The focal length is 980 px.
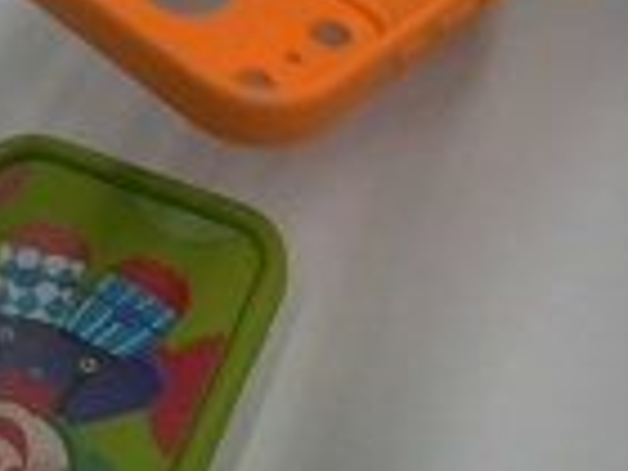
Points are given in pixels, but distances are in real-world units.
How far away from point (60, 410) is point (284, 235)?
67mm

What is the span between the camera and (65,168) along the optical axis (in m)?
0.218

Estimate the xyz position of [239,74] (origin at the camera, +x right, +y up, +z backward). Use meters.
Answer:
(-0.013, 0.027, -0.161)

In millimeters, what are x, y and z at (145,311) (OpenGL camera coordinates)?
(-35, -16, -201)

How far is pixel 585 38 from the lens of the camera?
27.5 centimetres

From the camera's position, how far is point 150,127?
0.790 ft

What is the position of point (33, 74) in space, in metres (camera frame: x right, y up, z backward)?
(-0.072, 0.042, -0.246)

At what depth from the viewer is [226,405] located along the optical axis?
19.2cm

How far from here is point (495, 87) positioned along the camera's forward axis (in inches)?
10.27

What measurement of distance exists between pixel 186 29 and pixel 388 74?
3.5 cm

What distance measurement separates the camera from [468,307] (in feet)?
0.733

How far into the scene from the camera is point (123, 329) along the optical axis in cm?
19.8

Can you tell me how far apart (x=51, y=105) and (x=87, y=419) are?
90 mm

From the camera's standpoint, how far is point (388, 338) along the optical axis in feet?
0.711

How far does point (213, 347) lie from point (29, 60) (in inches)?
3.93

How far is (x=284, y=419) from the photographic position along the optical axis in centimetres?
20.4

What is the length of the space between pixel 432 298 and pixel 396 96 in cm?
6.0

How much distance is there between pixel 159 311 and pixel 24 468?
41mm
